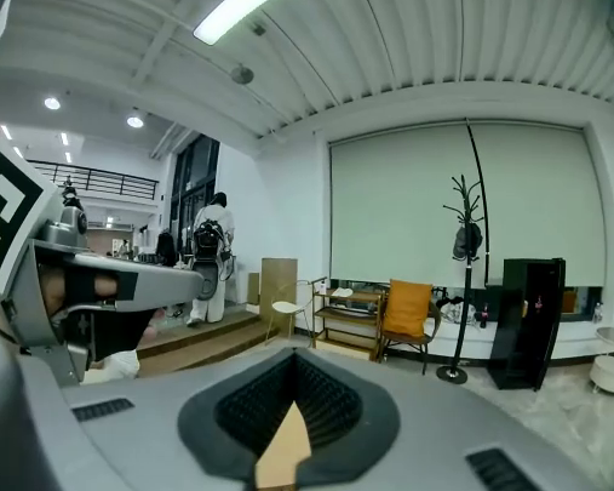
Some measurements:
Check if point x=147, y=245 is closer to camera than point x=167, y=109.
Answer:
No.
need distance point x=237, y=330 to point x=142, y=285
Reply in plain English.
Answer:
7.6 ft
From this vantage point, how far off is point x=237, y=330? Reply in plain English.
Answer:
It's 6.7 ft away.
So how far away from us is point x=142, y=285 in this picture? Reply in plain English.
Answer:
It's about 0.3 ft away.
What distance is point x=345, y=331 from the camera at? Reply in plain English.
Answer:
It's about 6.4 ft away.
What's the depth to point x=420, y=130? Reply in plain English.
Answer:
6.0 ft, roughly.
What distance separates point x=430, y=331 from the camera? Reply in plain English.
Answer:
Point x=430, y=331 sits about 5.0 ft away.
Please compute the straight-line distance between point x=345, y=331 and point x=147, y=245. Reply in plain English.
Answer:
That's roughly 24.0 ft.
